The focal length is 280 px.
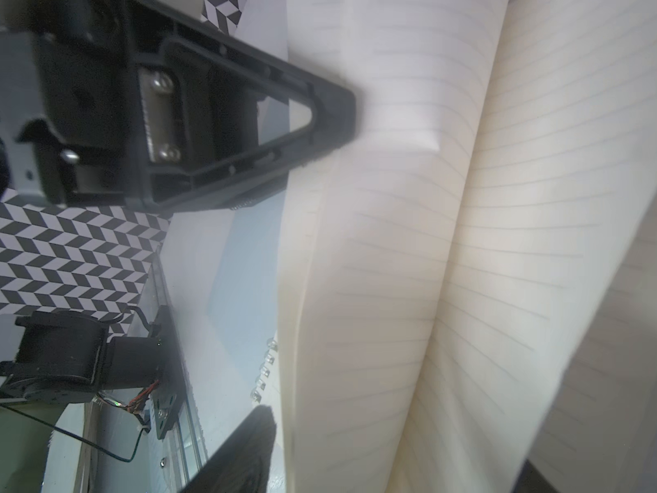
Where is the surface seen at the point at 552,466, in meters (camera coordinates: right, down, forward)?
(0.076, 0.070, 0.091)

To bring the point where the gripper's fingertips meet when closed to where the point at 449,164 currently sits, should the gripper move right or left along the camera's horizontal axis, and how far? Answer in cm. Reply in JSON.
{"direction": "right", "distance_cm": 3.7}

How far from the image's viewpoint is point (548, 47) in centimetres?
10.0

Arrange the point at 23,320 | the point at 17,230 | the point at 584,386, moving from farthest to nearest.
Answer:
the point at 17,230 → the point at 23,320 → the point at 584,386

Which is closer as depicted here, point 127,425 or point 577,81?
point 577,81

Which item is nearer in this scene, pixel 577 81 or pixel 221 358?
pixel 577 81

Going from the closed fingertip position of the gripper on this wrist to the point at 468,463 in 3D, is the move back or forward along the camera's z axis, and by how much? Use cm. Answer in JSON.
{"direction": "back", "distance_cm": 1.9}

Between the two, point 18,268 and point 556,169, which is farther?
point 18,268

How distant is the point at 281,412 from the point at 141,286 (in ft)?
2.06

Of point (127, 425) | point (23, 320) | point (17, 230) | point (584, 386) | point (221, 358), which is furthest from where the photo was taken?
point (17, 230)

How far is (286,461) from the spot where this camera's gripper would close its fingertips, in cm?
3.7

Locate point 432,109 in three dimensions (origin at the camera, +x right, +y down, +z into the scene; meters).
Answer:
(0.036, -0.043, 0.094)

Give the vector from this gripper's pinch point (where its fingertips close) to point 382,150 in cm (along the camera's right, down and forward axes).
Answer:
(1.3, -8.5, 0.8)

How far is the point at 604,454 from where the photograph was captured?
83mm

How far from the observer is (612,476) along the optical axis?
8.2 centimetres

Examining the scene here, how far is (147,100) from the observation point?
9.4cm

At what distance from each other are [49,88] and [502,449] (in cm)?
17.6

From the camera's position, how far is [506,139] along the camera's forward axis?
0.342 ft

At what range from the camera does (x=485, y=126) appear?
0.11m

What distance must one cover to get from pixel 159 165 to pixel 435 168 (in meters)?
0.10

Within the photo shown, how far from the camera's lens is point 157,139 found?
0.10 meters

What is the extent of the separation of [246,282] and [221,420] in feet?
0.36

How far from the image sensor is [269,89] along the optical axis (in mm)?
99

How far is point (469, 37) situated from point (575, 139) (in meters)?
0.05

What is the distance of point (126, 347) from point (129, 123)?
350mm

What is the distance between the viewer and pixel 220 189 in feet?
0.34

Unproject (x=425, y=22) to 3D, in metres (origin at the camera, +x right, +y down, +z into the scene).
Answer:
(0.032, -0.070, 0.093)
